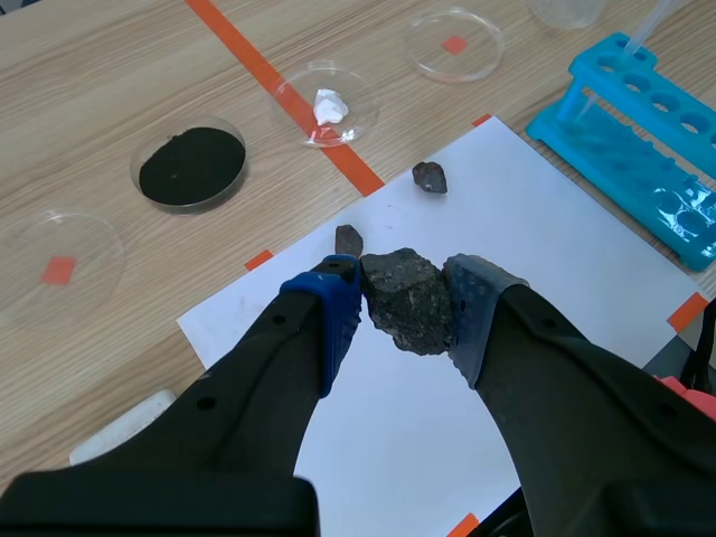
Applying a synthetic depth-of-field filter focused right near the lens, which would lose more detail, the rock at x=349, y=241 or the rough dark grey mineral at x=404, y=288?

the rock

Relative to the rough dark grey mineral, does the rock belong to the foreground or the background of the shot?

the background

